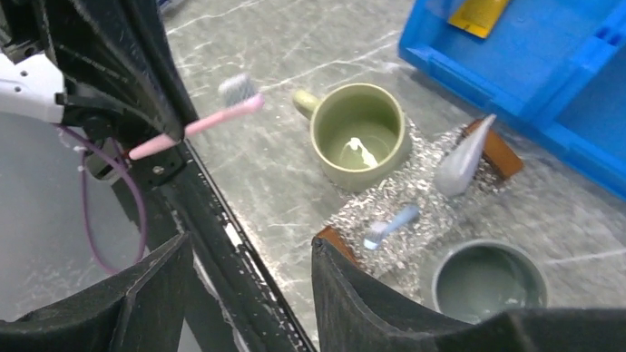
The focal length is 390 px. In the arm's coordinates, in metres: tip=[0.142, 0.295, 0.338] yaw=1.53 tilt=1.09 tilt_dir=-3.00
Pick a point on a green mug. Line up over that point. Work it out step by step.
Green mug: at (360, 136)
Where the gripper would land: (357, 260)
Gap right in the image ≈ 0.011 m
Gap up in the image ≈ 0.145 m
Image right, in the arm's axes = (cos(yaw), sin(yaw)) = (cos(1.53), sin(1.53)) = (0.041, 0.999)
Image up, in the arm's axes = (-sin(yaw), cos(yaw)) = (-0.999, 0.041)
Move = gap right · image right + gap up · image up = 0.011 · (0.041, 0.999) + 0.145 · (-0.999, 0.041) = (-0.144, 0.017) m
New position = tip + move = (0.142, 0.295) + (-0.144, 0.017) = (-0.002, 0.312) m
Length of the move = √((-0.144)² + 0.017²) = 0.145 m
Lined up before the move (within 0.02 m)? 0.145 ≥ 0.02, so no
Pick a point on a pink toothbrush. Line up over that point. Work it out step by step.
Pink toothbrush: at (242, 99)
Where the gripper would land: (357, 260)
Gap right in the image ≈ -0.009 m
Gap up in the image ≈ 0.064 m
Image right, in the arm's axes = (cos(yaw), sin(yaw)) = (cos(1.53), sin(1.53)) = (0.041, 0.999)
Image up, in the arm's axes = (-sin(yaw), cos(yaw)) = (-0.999, 0.041)
Move = gap right · image right + gap up · image up = -0.009 · (0.041, 0.999) + 0.064 · (-0.999, 0.041) = (-0.064, -0.006) m
New position = tip + move = (0.142, 0.295) + (-0.064, -0.006) = (0.078, 0.289) m
Length of the move = √((-0.064)² + (-0.006)²) = 0.064 m
Lined up before the move (within 0.02 m)? 0.064 ≥ 0.02, so no
